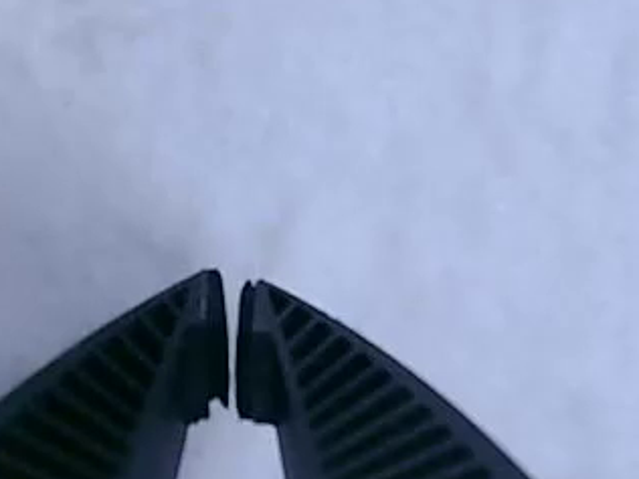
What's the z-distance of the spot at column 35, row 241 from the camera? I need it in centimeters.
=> 13.3
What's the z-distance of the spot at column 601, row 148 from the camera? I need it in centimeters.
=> 15.2
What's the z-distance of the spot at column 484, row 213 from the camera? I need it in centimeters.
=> 14.8
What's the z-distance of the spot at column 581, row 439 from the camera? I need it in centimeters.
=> 15.2
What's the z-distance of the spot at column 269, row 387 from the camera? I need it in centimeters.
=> 11.4
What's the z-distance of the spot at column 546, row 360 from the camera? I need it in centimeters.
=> 15.0
